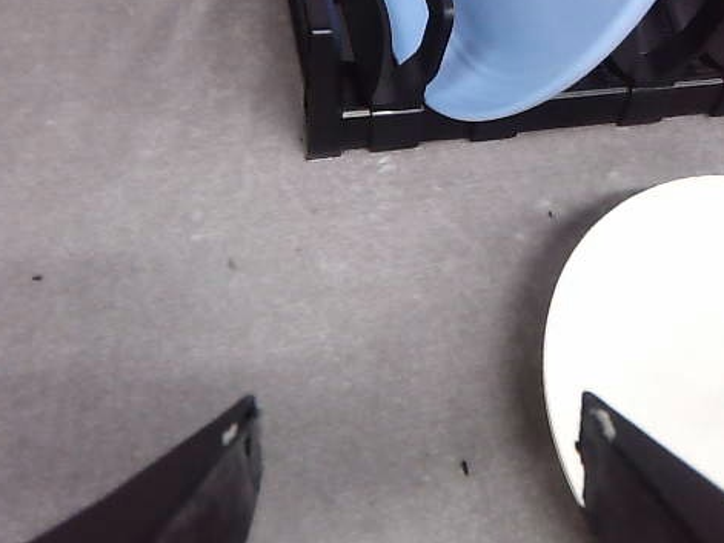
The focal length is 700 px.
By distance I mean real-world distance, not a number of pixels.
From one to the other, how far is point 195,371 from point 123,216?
0.075 meters

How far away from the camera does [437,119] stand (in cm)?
31.9

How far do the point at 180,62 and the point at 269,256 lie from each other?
11.1 cm

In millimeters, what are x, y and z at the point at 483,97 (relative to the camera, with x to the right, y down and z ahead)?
(51, -73, 287)

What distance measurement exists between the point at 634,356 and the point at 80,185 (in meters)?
0.244

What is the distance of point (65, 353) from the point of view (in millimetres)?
275

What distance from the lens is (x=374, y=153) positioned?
328 mm

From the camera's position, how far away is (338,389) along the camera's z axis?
279 millimetres

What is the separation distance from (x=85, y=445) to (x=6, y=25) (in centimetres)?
20.3

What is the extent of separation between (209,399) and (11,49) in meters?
0.190

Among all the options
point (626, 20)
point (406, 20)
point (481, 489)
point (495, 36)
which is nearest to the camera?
point (626, 20)

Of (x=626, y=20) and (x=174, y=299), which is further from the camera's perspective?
(x=174, y=299)

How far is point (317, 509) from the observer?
26.0cm

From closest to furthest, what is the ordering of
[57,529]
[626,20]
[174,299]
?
[57,529] < [626,20] < [174,299]

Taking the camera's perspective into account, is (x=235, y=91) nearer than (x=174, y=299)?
No

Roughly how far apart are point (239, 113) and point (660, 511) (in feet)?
0.920

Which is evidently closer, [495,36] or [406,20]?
[495,36]

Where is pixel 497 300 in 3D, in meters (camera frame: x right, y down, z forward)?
(0.059, 0.013, 0.302)

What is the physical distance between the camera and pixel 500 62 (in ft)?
0.986

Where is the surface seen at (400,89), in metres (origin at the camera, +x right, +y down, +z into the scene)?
(0.017, -0.080, 0.306)

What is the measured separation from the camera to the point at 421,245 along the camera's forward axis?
0.309 metres

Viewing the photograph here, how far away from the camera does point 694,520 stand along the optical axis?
0.082 metres

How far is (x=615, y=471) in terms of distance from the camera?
0.330 feet
